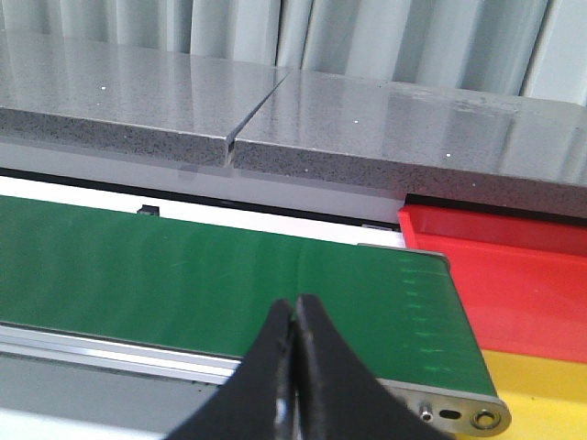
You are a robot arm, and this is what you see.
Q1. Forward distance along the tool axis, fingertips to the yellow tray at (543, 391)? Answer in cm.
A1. 17.8

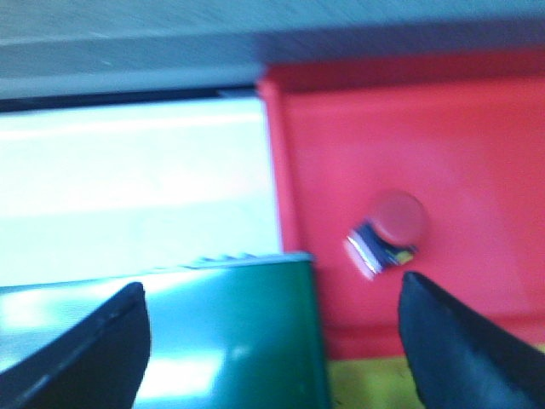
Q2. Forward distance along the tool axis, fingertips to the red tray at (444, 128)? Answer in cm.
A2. 29.0

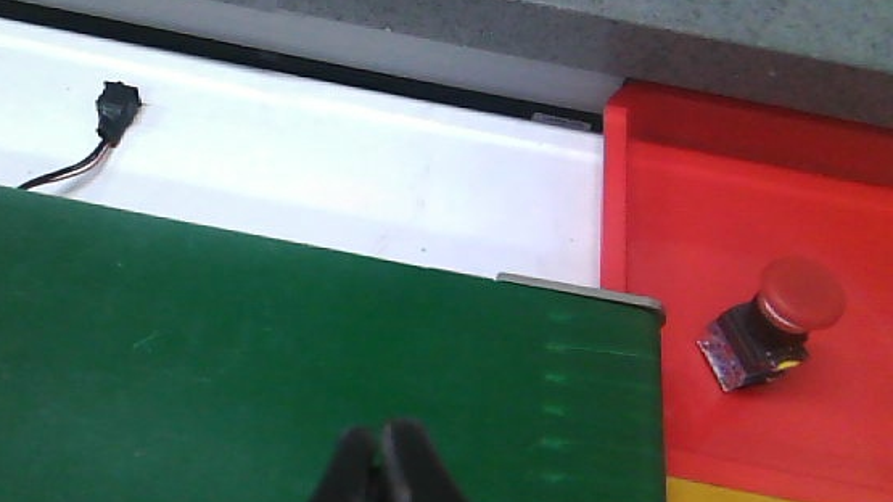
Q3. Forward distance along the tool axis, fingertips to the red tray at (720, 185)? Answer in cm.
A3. 39.2

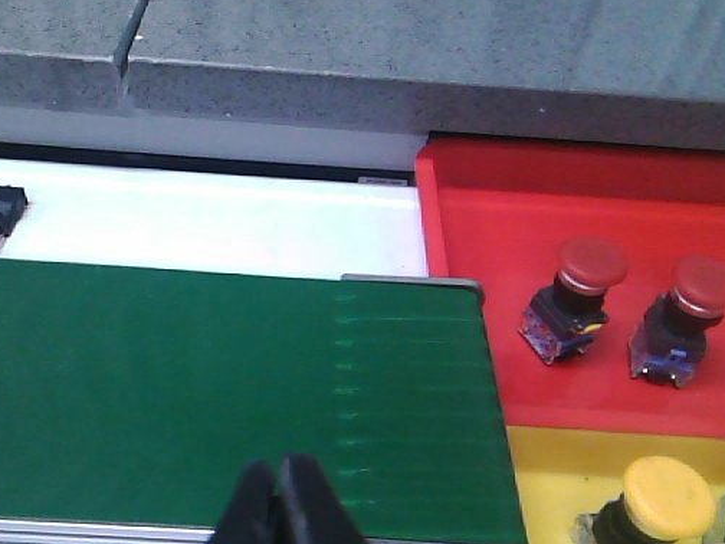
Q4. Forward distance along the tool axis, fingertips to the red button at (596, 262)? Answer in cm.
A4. 28.3

